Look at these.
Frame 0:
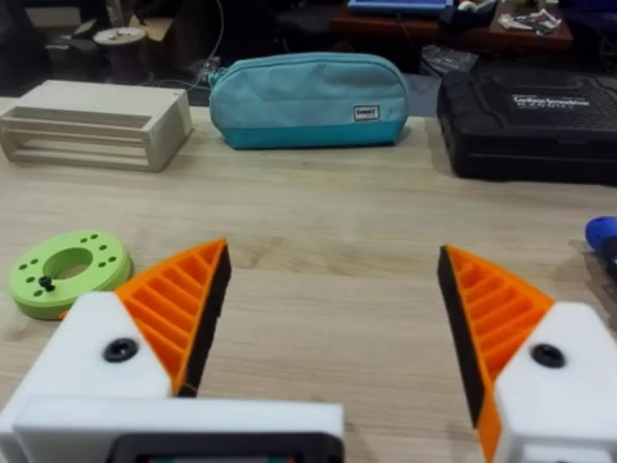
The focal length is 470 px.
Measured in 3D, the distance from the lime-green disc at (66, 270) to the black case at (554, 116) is 503 mm.
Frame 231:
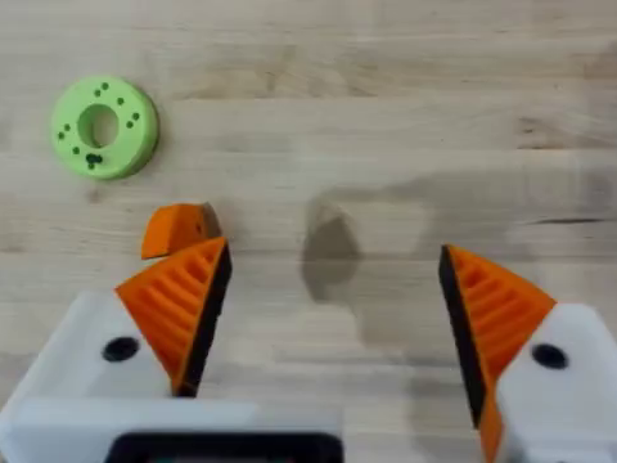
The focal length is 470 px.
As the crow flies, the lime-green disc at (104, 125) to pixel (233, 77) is 121 mm.
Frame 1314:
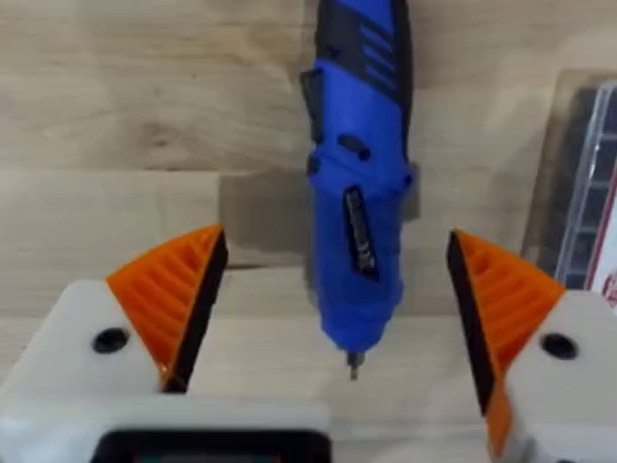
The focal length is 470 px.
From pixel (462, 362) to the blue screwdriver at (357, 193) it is 149 mm.
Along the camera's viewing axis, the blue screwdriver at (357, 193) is 230 mm out.
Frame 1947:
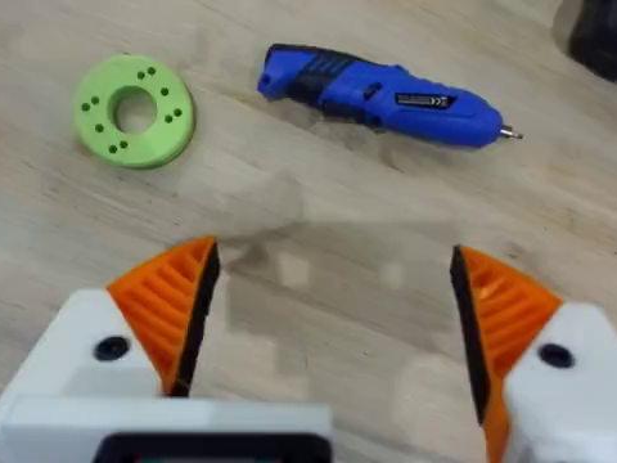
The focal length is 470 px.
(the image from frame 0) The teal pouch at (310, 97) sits 545 mm from the camera.
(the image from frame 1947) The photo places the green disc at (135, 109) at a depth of 384 mm.
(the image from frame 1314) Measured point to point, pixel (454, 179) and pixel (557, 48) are 88 mm apart.
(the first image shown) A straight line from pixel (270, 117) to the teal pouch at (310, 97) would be 52 mm long.
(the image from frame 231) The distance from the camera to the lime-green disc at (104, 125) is 417 mm.
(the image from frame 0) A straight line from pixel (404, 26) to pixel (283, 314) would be 1170 mm long.
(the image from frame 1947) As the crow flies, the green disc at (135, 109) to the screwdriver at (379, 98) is 197 mm.
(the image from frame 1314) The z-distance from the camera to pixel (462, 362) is 305 mm.
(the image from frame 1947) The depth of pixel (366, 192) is 408 mm.
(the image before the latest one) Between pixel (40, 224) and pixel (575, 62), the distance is 315 mm.
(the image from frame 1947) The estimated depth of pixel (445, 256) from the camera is 414 mm.
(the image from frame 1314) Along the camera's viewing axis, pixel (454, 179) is 270 mm out.
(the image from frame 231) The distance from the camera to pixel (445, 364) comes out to 387 mm.
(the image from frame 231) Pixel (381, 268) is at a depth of 393 mm.
